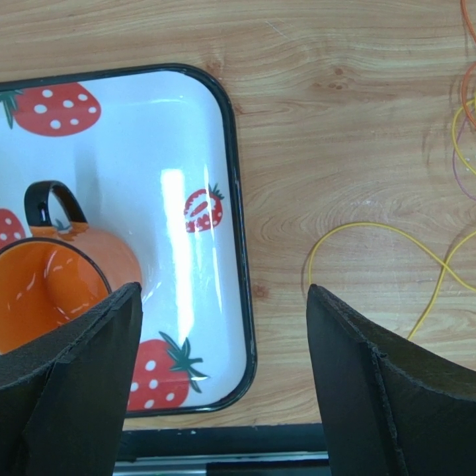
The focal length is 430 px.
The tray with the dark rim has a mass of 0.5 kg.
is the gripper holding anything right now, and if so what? nothing clearly held, jaws are open
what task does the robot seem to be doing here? picking up or placing the orange mug on the tray
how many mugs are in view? one
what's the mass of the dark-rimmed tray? The dark-rimmed tray has a mass of 0.5 kg.
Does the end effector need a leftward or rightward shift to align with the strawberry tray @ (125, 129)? Easy: left.
